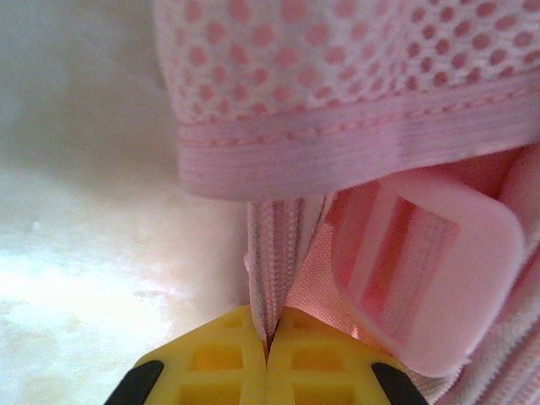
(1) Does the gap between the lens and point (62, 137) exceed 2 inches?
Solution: Yes
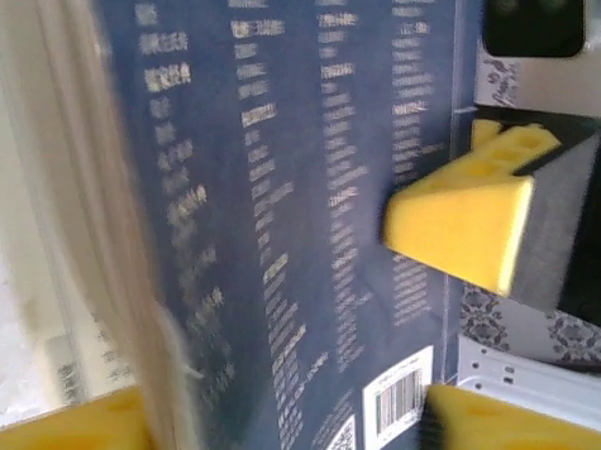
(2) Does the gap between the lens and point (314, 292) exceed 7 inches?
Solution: No
